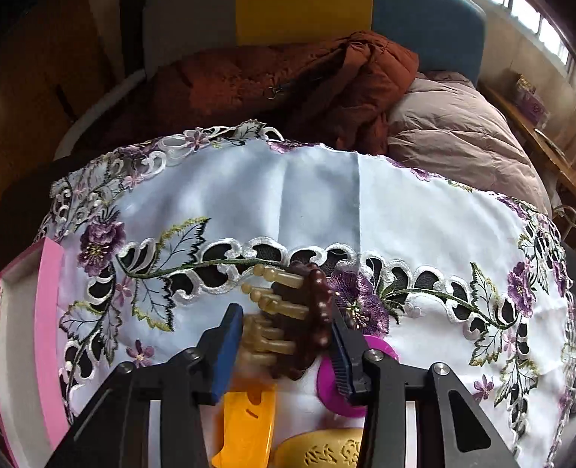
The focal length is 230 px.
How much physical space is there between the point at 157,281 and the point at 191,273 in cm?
3.0

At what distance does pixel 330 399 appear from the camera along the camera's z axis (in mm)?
114

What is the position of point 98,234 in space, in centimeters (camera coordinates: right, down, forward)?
(-18.7, -0.3, 17.2)

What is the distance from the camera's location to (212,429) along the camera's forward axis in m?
0.100

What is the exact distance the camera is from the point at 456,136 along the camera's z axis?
0.283 meters

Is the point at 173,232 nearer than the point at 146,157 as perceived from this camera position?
Yes

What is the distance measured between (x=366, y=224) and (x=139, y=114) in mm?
638

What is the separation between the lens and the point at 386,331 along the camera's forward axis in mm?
137

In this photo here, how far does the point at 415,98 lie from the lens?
34.6 cm

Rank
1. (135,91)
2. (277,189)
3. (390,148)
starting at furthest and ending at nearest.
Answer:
(135,91) > (390,148) > (277,189)

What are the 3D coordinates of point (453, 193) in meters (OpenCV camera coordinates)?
(0.179, -0.047, 0.202)

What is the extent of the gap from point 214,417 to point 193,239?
0.425ft

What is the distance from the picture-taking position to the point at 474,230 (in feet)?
0.589

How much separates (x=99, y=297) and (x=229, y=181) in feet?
0.518

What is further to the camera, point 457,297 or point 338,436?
point 457,297

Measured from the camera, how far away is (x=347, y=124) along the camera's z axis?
1.157 ft

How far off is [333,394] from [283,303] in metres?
0.077

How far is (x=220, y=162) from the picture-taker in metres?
0.211

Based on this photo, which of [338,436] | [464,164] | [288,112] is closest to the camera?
[338,436]

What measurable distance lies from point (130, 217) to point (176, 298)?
0.103m

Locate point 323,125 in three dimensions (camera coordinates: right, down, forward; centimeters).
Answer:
(6.3, -19.1, 36.9)

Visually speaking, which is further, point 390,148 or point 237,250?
point 390,148

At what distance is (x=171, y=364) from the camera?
6.2cm
